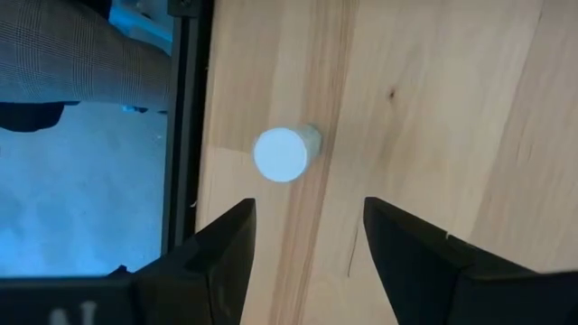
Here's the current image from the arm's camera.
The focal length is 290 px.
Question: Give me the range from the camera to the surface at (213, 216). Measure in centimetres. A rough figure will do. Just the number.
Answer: 23

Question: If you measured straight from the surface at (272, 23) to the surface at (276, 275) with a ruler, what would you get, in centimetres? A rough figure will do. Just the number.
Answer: 18

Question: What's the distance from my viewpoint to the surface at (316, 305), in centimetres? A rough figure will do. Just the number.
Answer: 22

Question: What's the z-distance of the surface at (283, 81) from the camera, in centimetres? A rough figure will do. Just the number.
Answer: 19

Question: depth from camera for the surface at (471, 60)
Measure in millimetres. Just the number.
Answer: 163

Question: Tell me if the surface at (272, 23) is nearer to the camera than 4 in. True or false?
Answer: false

